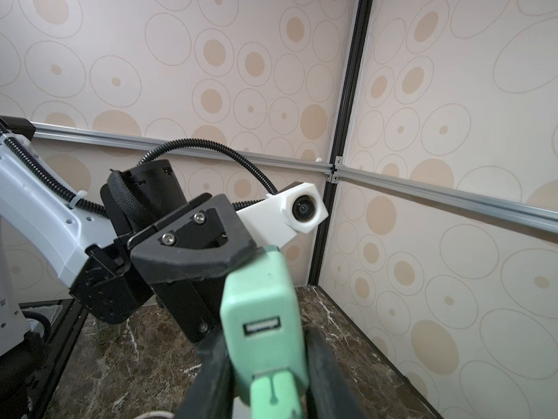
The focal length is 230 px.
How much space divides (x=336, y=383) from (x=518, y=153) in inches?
22.03

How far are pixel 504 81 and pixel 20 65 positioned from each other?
37.96 inches

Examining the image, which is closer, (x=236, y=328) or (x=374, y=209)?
(x=236, y=328)

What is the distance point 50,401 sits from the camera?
15.83 inches

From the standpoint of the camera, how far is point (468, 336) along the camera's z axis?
1.622 ft

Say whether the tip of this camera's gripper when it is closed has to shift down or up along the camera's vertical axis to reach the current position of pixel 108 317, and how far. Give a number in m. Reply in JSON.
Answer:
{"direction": "down", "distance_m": 0.050}

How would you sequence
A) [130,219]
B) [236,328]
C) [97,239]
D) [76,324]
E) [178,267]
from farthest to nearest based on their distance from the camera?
[76,324]
[97,239]
[130,219]
[178,267]
[236,328]

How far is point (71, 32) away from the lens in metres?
0.492

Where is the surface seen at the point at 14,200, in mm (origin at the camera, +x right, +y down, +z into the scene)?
(-253, -8, 215)

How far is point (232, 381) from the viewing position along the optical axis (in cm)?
7.7

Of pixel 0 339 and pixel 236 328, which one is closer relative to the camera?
pixel 236 328

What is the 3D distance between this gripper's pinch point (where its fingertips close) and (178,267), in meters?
0.053

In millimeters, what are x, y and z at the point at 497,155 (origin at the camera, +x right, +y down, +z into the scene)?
(408, -94, 453)

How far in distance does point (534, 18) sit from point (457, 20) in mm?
142

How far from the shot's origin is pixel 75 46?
0.500m

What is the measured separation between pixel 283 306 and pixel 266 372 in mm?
21

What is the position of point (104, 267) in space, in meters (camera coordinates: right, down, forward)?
(-0.164, 0.051, 0.214)

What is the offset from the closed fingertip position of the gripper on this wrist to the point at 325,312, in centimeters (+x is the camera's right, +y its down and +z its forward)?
(15.3, 25.6, 66.2)

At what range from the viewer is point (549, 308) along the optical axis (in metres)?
0.397

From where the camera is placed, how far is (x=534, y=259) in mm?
412

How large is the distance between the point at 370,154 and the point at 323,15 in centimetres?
41.9

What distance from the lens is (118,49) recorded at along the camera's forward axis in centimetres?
53.2

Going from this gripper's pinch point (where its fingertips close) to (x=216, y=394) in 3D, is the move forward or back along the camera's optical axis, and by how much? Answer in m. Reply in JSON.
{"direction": "back", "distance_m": 0.030}

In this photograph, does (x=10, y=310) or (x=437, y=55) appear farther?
(x=437, y=55)

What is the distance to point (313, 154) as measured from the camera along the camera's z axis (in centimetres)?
82.0

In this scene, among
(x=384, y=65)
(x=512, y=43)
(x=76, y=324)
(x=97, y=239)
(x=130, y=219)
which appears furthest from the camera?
(x=384, y=65)

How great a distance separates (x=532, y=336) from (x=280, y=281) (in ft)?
1.866
